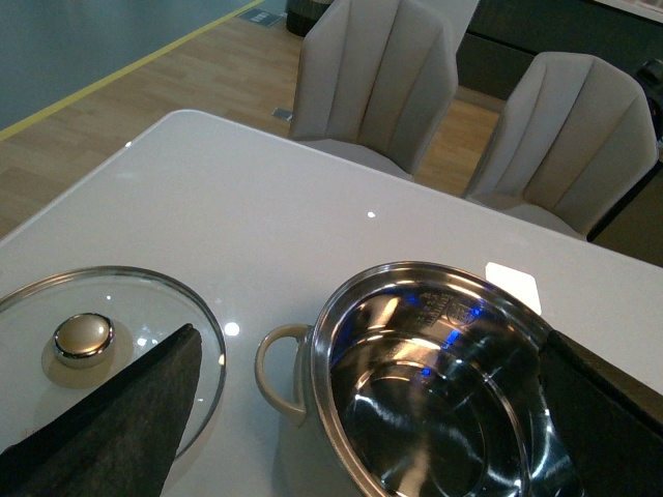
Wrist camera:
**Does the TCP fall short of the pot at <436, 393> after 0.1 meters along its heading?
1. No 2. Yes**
2

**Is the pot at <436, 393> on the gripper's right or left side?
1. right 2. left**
1

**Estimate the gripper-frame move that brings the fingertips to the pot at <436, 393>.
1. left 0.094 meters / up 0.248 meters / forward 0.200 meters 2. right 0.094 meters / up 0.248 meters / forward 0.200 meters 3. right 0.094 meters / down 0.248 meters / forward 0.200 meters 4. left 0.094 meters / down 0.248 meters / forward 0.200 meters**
3

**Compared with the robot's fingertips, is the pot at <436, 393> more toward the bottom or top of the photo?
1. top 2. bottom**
2

